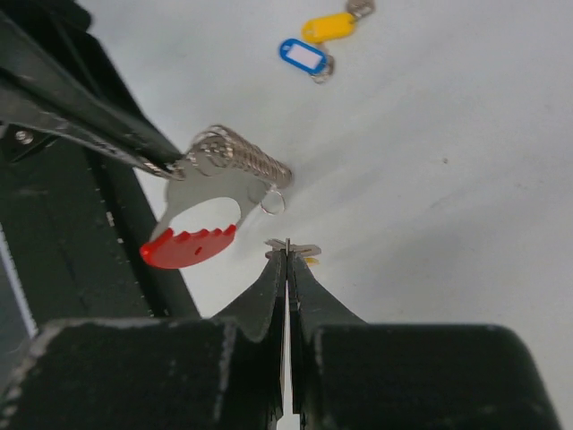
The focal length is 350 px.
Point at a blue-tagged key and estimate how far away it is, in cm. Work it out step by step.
Pixel: (303, 55)
Opposite edges: (297, 66), (309, 45)
Size in pixels = √((309 - 297)² + (66 - 45)²) = 24 px
Actual size ≈ 2.2 cm
Distance = focal length × actual size / size in pixels = 350 × 2.2 / 24 = 32.1 cm
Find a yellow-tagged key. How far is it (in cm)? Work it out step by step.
Pixel: (337, 26)
Opposite edges: (302, 34), (353, 22)
Size in pixels = √((353 - 302)² + (34 - 22)²) = 52 px
Actual size ≈ 4.7 cm
Distance = focal length × actual size / size in pixels = 350 × 4.7 / 52 = 31.6 cm
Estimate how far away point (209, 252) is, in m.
0.238
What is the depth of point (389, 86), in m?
0.299
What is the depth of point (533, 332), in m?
0.258
